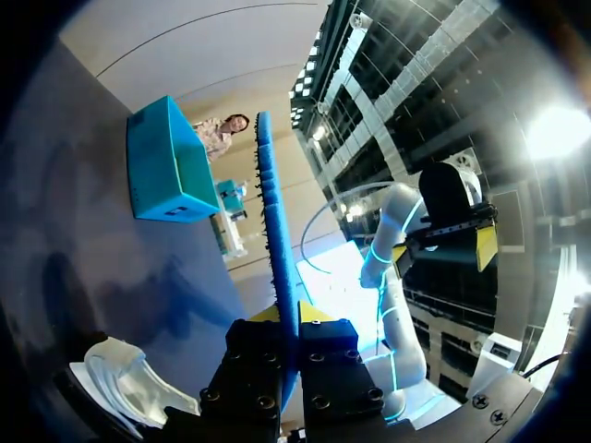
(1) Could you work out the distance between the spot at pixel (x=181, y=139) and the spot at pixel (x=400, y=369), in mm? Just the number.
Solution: 1008
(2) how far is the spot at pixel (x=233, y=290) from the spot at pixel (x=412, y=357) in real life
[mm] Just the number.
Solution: 883
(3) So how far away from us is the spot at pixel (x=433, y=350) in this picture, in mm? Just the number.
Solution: 4008
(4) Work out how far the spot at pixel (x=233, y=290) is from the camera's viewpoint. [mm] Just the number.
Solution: 970
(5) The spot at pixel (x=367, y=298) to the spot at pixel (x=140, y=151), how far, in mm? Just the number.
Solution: 1895
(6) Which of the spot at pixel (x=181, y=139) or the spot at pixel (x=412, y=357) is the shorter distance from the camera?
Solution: spot at pixel (x=412, y=357)
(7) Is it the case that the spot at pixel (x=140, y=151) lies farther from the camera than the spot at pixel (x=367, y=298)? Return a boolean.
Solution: false
